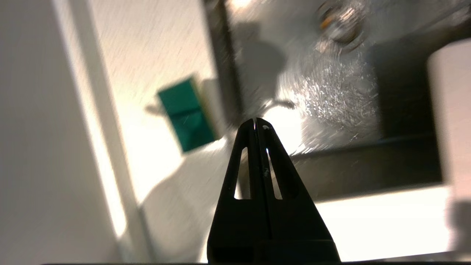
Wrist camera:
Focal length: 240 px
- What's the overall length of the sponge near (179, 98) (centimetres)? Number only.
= 9.2
